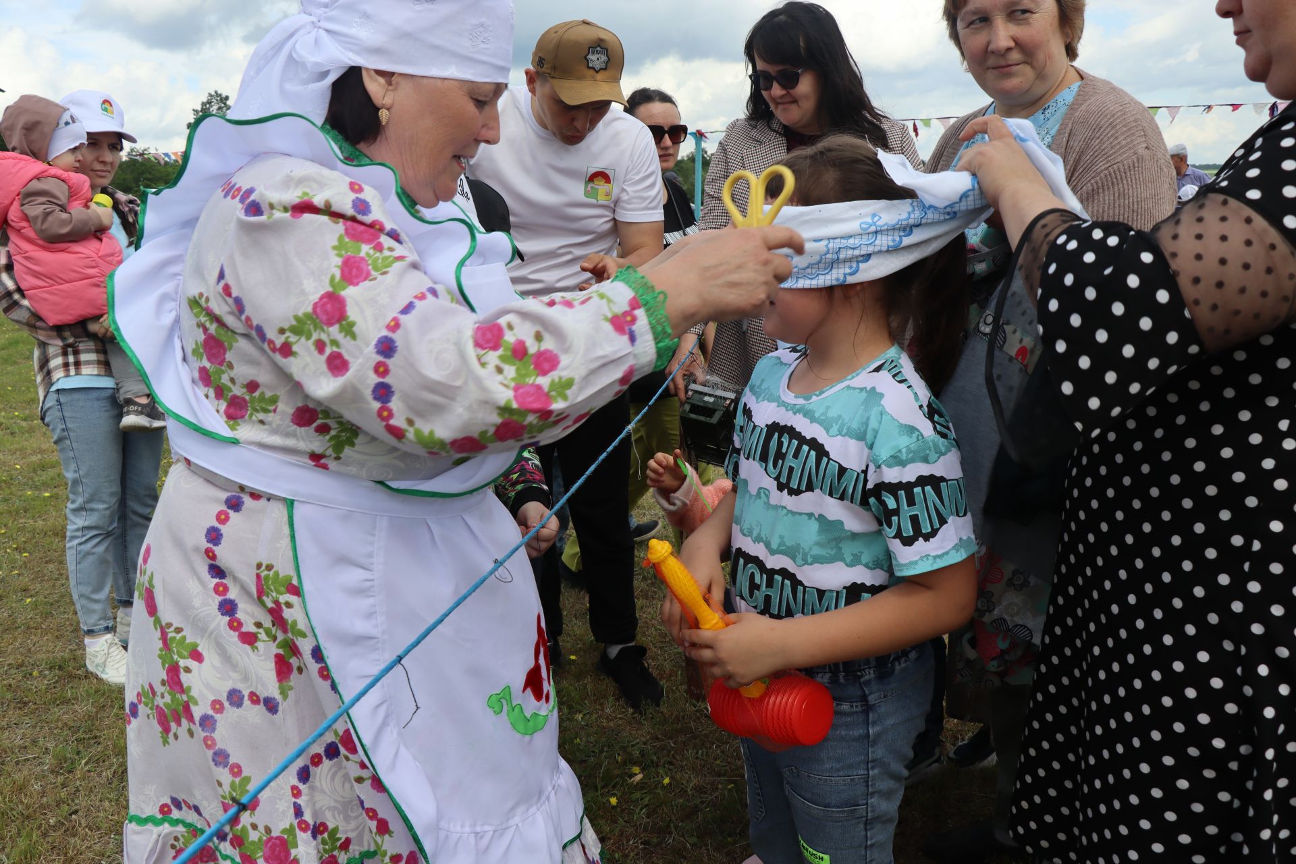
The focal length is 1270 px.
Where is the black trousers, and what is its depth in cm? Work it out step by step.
Pixel: (597, 526)
Edge pixels: (594, 412), (597, 640)
Span in pixels = sqrt((597 - 594)**2 + (640 - 412)**2) = 228 px
Real span ~ 48.9 cm
Distance from the camera = focal length * real span / span in pixels = 1270 * 48.9 / 228 = 272.4 cm
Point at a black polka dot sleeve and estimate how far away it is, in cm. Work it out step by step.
Pixel: (1111, 319)
Edge pixels: (1103, 223), (1118, 415)
Span in pixels = sqrt((1118 - 1103)**2 + (415 - 223)**2) = 193 px
Real span ~ 17.8 cm
Distance from the camera = focal length * real span / span in pixels = 1270 * 17.8 / 193 = 117.1 cm
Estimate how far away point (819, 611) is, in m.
1.564
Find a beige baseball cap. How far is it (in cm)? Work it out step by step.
Pixel: (581, 63)
Edge pixels: (541, 36), (625, 97)
Span in pixels = sqrt((625 - 541)**2 + (97 - 36)**2) = 104 px
Real span ~ 20.8 cm
Distance from the camera = focal length * real span / span in pixels = 1270 * 20.8 / 104 = 254.0 cm
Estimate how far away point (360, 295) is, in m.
1.199
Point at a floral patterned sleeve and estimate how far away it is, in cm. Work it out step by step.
Pixel: (415, 324)
Edge pixels: (209, 231), (617, 394)
Span in pixels = sqrt((617 - 209)**2 + (394 - 231)**2) = 439 px
Real span ~ 42.0 cm
Distance from the camera = focal length * real span / span in pixels = 1270 * 42.0 / 439 = 121.5 cm
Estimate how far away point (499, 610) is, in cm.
143.7
